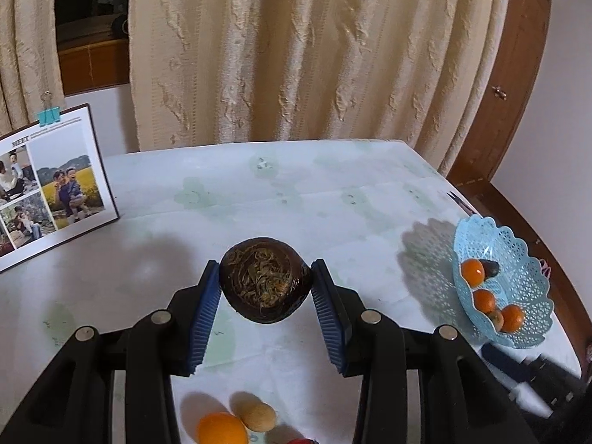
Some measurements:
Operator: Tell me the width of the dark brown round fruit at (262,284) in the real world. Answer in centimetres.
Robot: Around 3.8cm, I'd say.
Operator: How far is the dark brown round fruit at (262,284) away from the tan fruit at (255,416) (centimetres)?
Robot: 12.7cm
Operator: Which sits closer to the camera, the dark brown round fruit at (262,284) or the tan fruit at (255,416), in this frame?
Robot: The dark brown round fruit sits closer.
